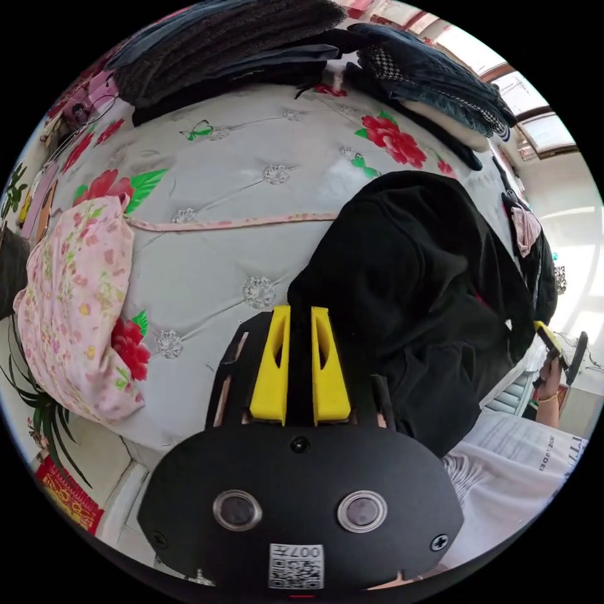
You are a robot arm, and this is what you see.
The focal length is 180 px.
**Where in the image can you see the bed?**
(214, 251)

